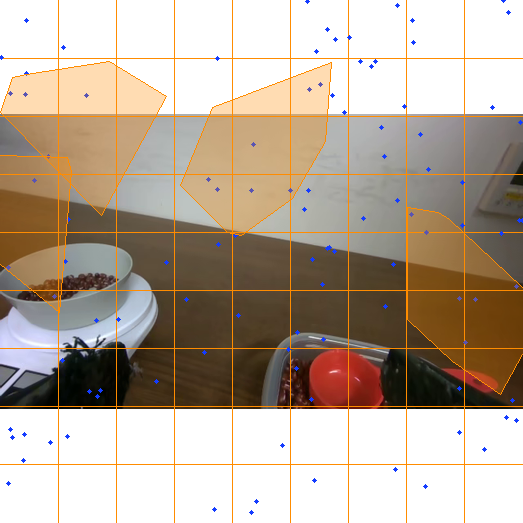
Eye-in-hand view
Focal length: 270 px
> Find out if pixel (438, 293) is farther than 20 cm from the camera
yes
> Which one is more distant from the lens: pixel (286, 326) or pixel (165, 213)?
pixel (165, 213)
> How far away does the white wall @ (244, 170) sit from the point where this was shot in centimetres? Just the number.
58.0
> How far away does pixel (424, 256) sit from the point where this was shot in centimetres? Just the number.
59.5
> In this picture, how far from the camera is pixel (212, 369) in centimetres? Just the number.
29.5
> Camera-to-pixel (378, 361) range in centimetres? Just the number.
24.5
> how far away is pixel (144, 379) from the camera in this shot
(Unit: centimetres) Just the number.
27.4
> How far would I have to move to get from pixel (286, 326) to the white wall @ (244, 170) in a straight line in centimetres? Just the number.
36.3
